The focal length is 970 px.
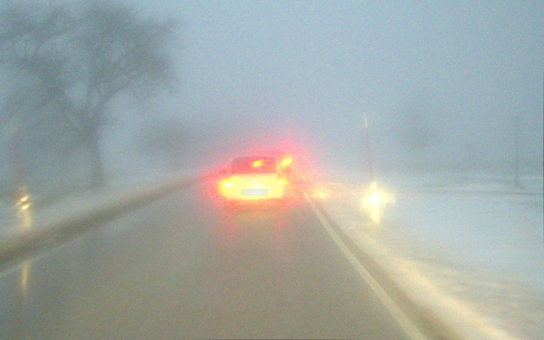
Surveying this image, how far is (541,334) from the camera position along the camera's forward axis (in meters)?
7.96

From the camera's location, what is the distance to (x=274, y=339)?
787cm

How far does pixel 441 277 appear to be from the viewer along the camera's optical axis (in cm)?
1164

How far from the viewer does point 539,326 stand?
849cm

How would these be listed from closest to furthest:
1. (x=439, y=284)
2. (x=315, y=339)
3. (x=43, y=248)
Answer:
(x=315, y=339) < (x=439, y=284) < (x=43, y=248)

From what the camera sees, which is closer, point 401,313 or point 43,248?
point 401,313

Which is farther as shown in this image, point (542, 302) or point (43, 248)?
point (43, 248)

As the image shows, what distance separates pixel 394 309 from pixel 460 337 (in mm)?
1485

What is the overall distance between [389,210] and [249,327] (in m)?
10.7

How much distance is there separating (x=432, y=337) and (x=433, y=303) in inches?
78.9

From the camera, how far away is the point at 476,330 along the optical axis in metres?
8.41

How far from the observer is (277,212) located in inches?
947

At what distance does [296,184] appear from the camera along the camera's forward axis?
24.1 m

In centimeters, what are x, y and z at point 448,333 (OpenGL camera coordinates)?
(153, -142, -830)

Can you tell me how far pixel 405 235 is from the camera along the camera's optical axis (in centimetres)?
1690

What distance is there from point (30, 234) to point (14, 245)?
5.69 ft

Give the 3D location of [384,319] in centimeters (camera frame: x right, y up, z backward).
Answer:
(105, -140, -893)

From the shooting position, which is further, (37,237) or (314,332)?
(37,237)

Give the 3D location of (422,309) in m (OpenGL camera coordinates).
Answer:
(1.49, -1.39, -9.51)

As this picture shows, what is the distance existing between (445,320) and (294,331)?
1.57 m

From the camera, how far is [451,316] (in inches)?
362

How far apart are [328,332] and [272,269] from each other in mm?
4579

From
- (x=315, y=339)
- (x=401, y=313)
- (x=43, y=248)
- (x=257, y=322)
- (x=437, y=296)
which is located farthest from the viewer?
(x=43, y=248)
